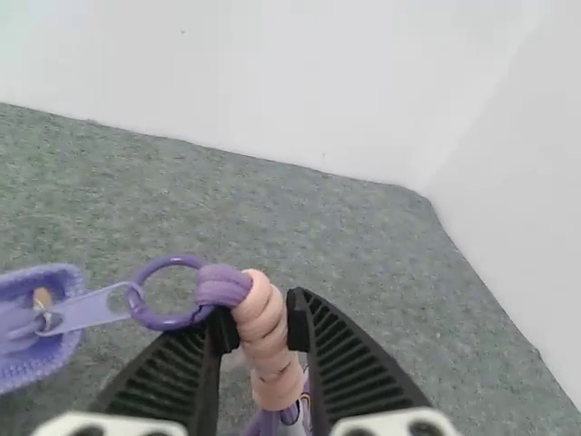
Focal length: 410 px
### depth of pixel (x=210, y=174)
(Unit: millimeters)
492mm or so.

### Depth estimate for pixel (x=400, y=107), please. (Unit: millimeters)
616mm, roughly.

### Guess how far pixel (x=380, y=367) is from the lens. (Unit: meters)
Depth: 0.091m.

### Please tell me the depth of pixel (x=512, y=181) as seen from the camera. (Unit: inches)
The depth is 23.0in.

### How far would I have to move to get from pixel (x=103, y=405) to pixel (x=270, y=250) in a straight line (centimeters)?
35.7cm or so.

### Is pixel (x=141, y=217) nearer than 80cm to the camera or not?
yes

